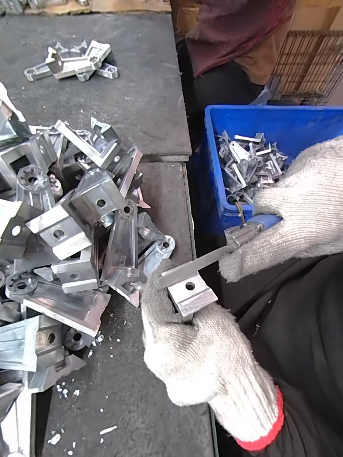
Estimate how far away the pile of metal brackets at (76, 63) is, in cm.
42.1
